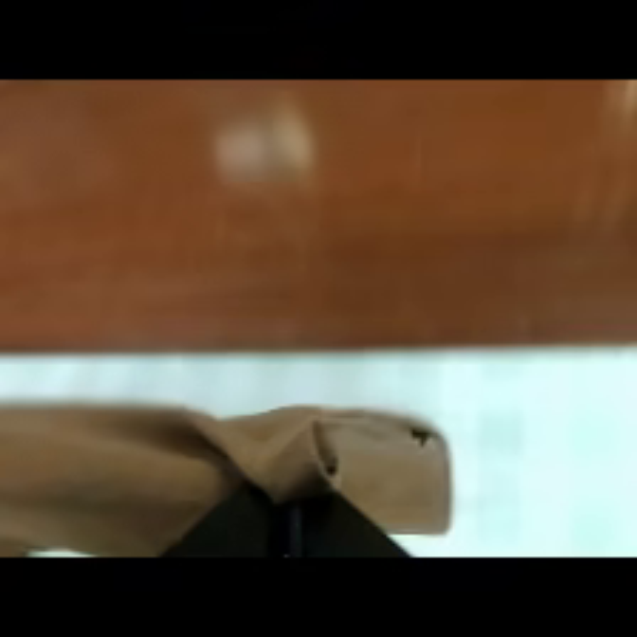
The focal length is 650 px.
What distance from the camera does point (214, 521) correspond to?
0.481 ft

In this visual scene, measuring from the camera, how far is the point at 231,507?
0.511ft

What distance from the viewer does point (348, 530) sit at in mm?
147

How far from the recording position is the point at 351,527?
14.9 centimetres

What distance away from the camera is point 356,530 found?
147 millimetres
